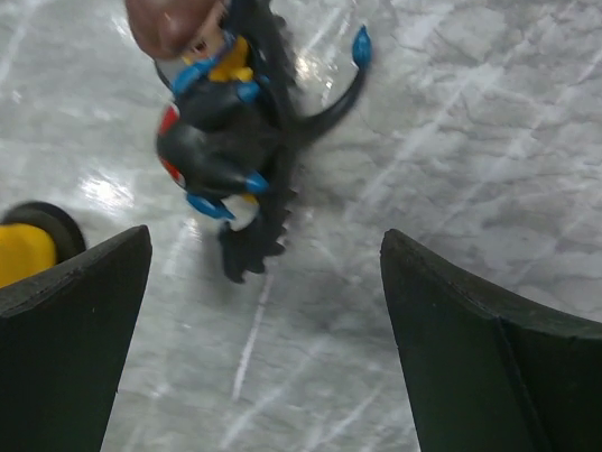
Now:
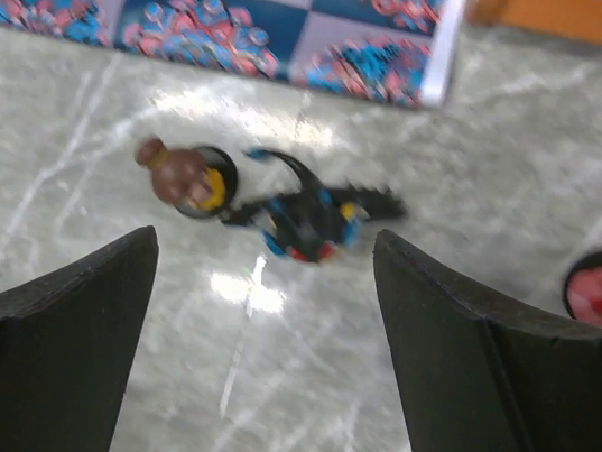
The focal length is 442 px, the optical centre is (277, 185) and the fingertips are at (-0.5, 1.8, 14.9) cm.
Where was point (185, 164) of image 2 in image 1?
out of view
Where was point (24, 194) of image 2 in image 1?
out of view
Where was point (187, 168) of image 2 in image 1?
out of view
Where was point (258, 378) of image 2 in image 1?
[290, 342]
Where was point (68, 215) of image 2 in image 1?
out of view
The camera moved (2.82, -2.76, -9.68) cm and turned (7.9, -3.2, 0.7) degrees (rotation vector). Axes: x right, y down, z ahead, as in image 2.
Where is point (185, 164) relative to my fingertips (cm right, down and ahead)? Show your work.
Match in image 1: out of view, so can't triangulate
Depth ≈ 22.1 cm
Right of the camera = (x - centre x) * depth / focal length = (185 - 277) * 22.1 / 442 = -4.6 cm
Down from the camera = (y - centre y) * depth / focal length = (164 - 185) * 22.1 / 442 = -1.1 cm
From the fingertips = (right, down, depth) - fingertips = (-4.6, -1.1, 22.1) - (-0.5, 1.8, 14.9) = (-4.1, -2.9, 7.2) cm
Is that point where the fingertips would close? no
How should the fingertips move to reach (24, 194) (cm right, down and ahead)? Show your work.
Match in image 1: out of view, so can't triangulate
Depth ≈ 30.0 cm
Right of the camera ≈ -17.4 cm
Down from the camera ≈ 0.6 cm
From the fingertips = (right, down, depth) - fingertips = (-17.4, 0.6, 30.0) - (-0.5, 1.8, 14.9) = (-16.9, -1.2, 15.1) cm
Is that point where the fingertips would close? no
